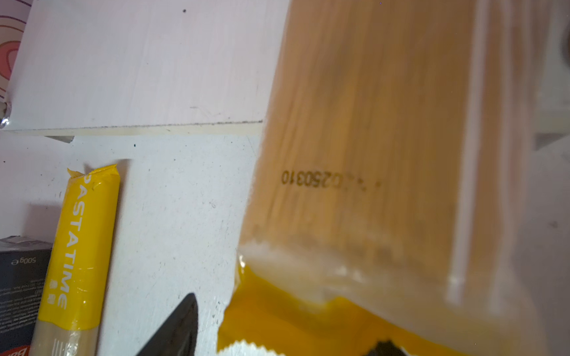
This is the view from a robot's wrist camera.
Q: Depth of the point at (31, 351) from the viewer?
A: 0.202 metres.
Q: I'd like to know which is nearer the camera: the point at (108, 283) or the point at (149, 93).
A: The point at (149, 93).
Q: What margin of depth does the point at (224, 159) have over the point at (121, 126)?
A: 0.043 metres.
Q: Distance between the point at (31, 351) and the point at (108, 283) please
A: 0.099 metres.
